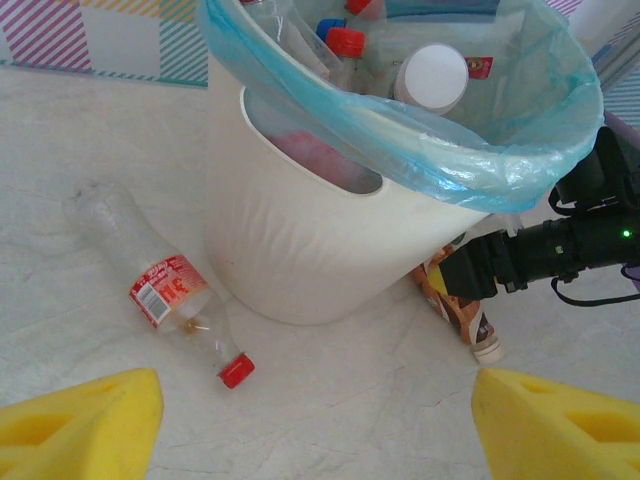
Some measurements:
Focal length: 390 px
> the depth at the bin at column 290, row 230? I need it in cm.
26.6 centimetres
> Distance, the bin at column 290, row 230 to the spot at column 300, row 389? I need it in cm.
20.3 centimetres
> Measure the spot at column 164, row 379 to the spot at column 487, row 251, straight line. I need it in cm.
33.9 centimetres
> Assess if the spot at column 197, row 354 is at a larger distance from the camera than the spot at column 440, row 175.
yes
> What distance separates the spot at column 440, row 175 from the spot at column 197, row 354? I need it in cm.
30.0 centimetres
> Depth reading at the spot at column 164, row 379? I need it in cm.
36.1 centimetres
